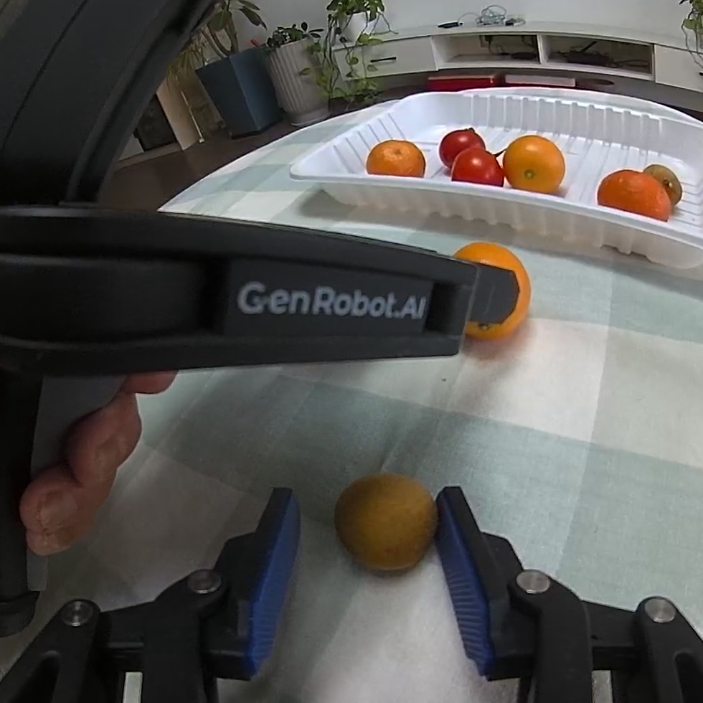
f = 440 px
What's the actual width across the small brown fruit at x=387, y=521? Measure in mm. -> 27 millimetres
